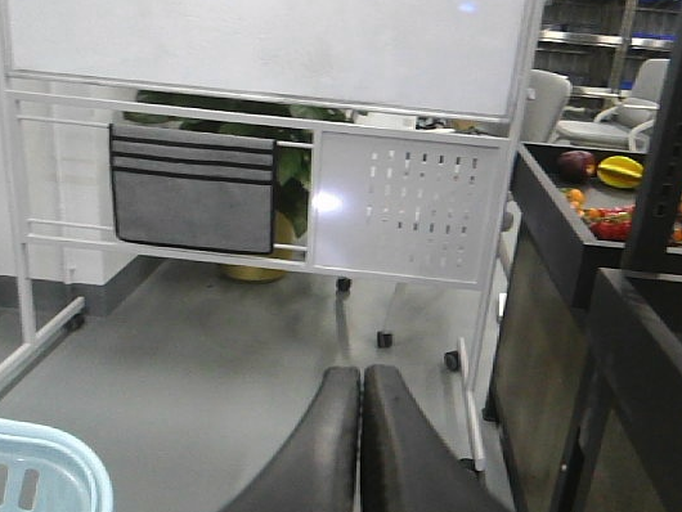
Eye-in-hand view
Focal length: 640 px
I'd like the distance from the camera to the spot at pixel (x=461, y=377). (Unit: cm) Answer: 194.9 centimeters
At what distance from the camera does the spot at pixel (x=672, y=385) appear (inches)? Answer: 23.3 inches
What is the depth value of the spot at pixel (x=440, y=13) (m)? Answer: 1.382 meters
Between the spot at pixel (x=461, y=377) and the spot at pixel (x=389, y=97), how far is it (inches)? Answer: 36.5 inches
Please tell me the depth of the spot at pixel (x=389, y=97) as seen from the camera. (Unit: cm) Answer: 145.5 centimeters
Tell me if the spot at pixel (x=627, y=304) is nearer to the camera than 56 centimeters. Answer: No
